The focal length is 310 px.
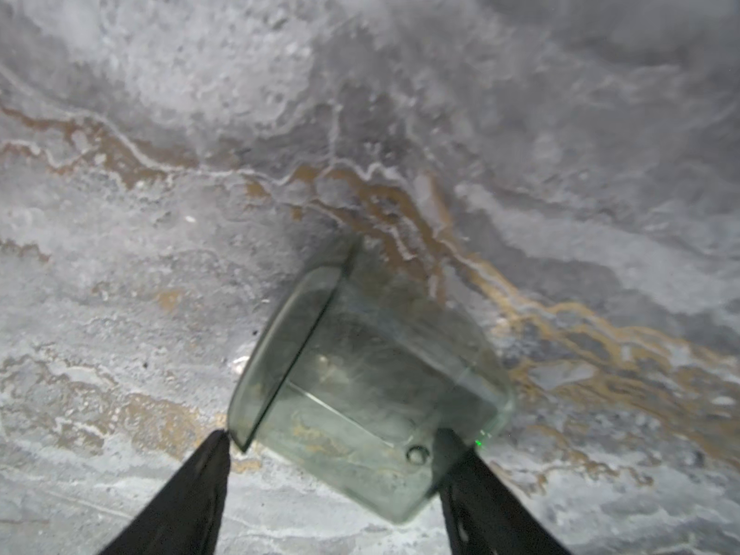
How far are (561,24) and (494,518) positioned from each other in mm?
98

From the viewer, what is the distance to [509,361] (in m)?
0.096

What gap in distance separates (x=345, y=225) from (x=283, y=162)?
2.3 cm

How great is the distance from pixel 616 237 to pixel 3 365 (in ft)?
0.699

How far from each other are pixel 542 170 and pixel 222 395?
0.382 ft

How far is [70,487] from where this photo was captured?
5.03 inches

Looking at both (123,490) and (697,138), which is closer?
(697,138)

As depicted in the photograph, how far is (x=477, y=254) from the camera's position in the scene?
87mm

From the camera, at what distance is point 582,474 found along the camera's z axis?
107mm

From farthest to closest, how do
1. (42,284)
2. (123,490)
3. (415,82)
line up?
(123,490), (42,284), (415,82)

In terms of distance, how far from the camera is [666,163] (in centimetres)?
7.8

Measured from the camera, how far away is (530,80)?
0.074 meters

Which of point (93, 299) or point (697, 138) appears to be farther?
point (93, 299)

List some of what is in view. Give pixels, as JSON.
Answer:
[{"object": "clear tray", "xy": [365, 384]}]

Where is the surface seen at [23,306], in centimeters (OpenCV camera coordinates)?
(-12.7, 1.0, 10.0)

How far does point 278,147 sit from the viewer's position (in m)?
0.080

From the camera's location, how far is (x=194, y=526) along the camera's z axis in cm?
7.1

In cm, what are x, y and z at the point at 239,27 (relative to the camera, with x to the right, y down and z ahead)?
(-3.2, -5.7, 7.2)
